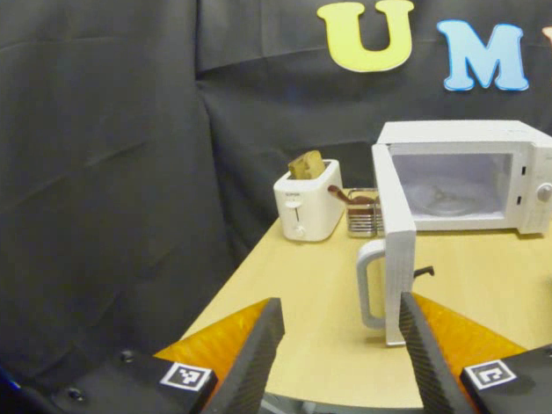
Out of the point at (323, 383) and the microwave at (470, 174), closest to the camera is the point at (323, 383).
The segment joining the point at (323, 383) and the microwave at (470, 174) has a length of 757 mm.
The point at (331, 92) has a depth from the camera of 922 mm.
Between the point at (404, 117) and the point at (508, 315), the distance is 830 mm.
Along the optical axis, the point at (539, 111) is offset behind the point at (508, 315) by 319 mm.
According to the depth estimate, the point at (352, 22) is 760 mm from the camera.
